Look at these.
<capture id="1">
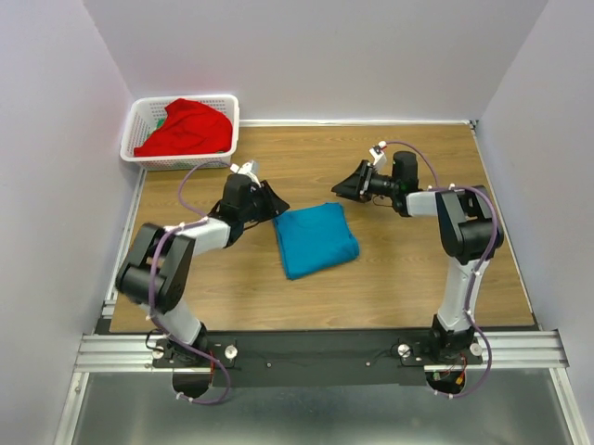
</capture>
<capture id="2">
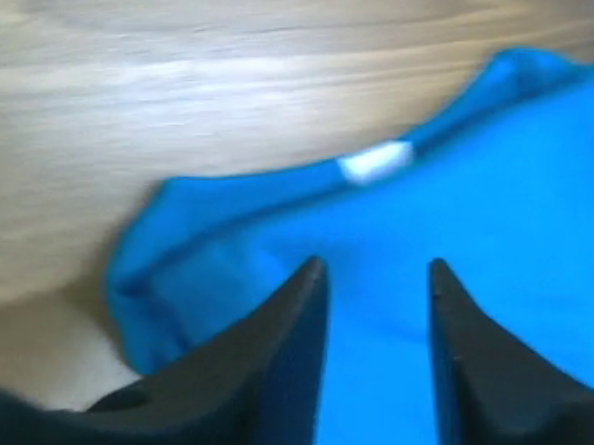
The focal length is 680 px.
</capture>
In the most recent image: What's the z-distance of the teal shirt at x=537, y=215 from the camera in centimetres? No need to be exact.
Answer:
~24 centimeters.
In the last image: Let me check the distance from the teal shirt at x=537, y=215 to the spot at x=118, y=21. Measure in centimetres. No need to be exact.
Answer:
~15 centimeters.
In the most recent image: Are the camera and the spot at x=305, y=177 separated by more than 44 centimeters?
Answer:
No.
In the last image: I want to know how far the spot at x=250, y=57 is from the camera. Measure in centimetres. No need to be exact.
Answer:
~20 centimeters.
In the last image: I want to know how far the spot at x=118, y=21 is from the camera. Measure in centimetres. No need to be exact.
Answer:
~18 centimeters.
